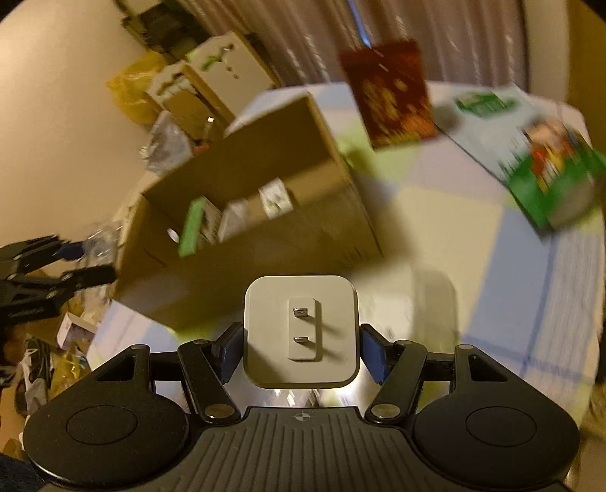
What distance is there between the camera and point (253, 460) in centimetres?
4.3

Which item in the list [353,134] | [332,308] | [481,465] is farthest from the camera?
[353,134]

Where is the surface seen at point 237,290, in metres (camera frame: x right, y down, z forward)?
(-0.077, 0.034, 0.334)

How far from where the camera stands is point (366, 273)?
1.062 ft

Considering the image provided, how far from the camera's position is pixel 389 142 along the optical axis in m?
0.390

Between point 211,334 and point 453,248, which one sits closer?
point 453,248

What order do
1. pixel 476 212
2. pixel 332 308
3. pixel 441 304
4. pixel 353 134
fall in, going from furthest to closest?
pixel 353 134 → pixel 476 212 → pixel 441 304 → pixel 332 308

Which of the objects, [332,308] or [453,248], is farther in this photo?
[453,248]

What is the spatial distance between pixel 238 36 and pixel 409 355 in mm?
1500

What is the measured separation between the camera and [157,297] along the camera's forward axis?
32.4cm

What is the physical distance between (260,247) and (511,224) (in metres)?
0.288

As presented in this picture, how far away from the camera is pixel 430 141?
373 mm

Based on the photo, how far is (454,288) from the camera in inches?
10.53

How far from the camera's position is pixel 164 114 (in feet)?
3.432

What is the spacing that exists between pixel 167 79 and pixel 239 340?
1703 millimetres

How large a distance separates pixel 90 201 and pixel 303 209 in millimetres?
1776

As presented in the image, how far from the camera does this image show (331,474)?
39 mm

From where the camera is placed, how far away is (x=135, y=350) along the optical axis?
0.260 feet

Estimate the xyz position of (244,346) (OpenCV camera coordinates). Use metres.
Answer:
(-0.026, 0.038, 0.121)

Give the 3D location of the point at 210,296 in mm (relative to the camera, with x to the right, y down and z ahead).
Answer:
(-113, 43, 338)

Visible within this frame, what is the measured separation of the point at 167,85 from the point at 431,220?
1610 millimetres

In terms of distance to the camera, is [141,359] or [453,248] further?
[453,248]

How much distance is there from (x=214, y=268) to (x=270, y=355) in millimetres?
193
